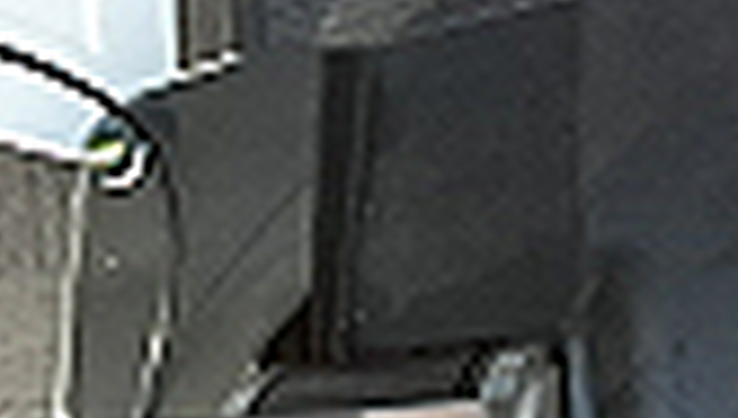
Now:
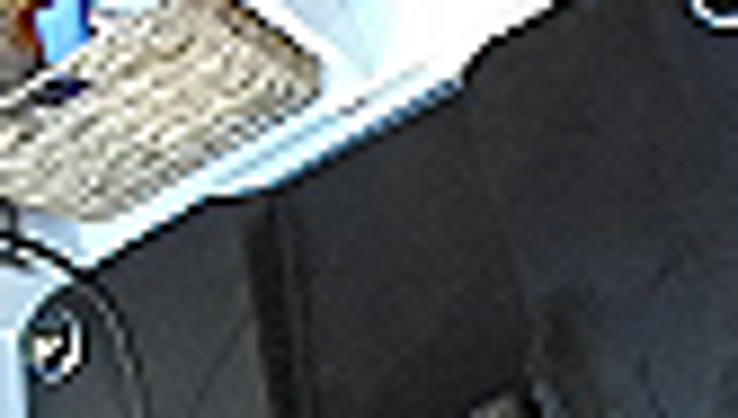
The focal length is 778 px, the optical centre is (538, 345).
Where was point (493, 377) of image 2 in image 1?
[532, 311]
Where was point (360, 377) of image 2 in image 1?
[404, 268]
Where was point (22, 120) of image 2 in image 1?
out of view
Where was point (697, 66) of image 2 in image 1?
out of view
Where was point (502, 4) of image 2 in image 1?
out of view
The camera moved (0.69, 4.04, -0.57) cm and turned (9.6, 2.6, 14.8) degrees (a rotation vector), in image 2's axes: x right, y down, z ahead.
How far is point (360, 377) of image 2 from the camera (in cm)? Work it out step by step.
Same point in image 1: (404, 268)
Lens distortion: small
Without the rotation = (404, 268) rotated by (-9.6, -2.6, -14.8) degrees = (369, 439)
Parallax in y = 439 − 377 = 62 px
Pixels from centre = 439 − 345 = 94 px
Depth = (focal length × move down − pixels from centre × move ahead) ÷ parallax = (778 × 4.04 − 94 × (-0.57)) ÷ 62 = (3143.12 − (-53.58)) ÷ 62 = 3196.7 ÷ 62 = 51.6 cm
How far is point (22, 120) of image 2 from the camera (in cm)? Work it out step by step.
Same point in image 1: out of view, so can't triangulate
Depth ≈ 63.5 cm
